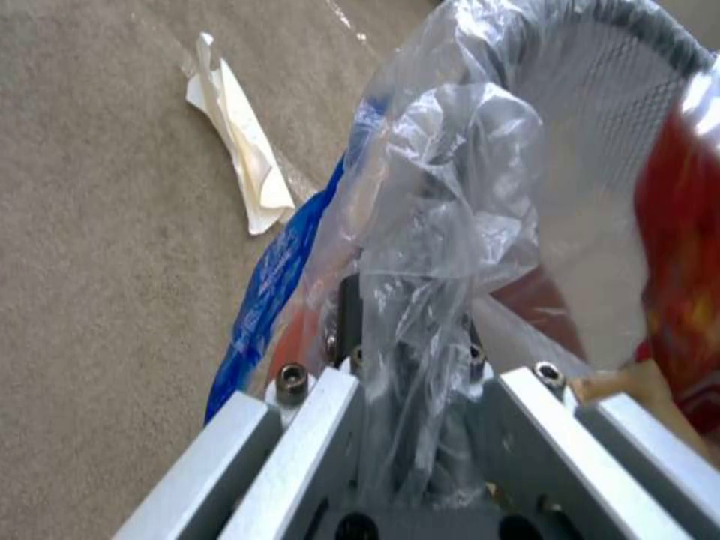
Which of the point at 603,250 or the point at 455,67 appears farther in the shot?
the point at 603,250

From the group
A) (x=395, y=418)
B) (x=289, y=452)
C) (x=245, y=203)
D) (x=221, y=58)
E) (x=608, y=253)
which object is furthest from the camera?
(x=221, y=58)

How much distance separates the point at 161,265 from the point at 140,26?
0.340m

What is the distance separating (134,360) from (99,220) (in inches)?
5.22

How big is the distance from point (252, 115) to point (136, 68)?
0.166 meters

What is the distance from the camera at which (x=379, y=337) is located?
95 millimetres

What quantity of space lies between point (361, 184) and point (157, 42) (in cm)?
60.9

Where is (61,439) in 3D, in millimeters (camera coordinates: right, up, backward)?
(-250, -107, -302)

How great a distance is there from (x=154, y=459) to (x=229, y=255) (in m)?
0.205

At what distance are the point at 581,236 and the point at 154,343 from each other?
385mm

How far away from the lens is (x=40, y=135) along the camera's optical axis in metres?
0.403

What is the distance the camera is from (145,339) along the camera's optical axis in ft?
1.227

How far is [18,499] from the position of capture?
274 millimetres

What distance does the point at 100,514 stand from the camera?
0.968 ft

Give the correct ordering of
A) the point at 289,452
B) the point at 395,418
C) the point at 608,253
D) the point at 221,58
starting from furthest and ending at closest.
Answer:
the point at 221,58 → the point at 608,253 → the point at 395,418 → the point at 289,452

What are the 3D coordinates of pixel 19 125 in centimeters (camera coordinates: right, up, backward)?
(-37.3, 11.7, -39.5)

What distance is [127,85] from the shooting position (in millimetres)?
503

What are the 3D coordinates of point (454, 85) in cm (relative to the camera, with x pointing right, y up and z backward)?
(2.8, 4.0, -10.7)

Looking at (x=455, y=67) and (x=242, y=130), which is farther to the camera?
(x=242, y=130)

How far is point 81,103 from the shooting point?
0.450m

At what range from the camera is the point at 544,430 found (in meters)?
0.071

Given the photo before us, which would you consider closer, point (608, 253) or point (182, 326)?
point (608, 253)

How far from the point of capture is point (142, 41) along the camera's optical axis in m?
0.555
